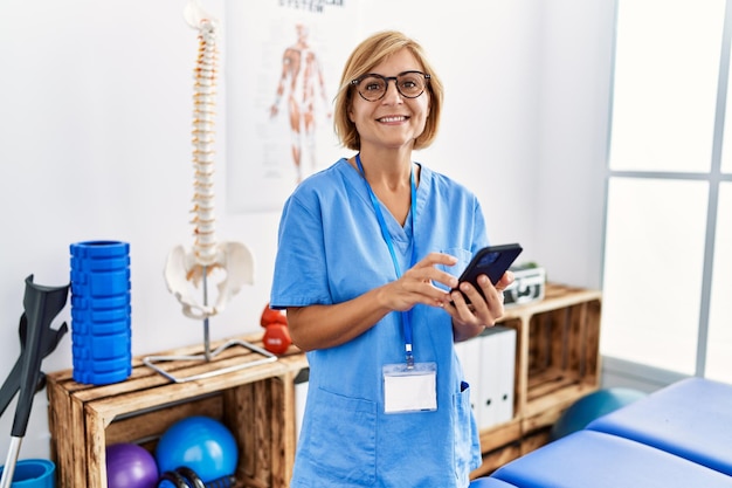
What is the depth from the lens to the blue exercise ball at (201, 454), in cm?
226.0
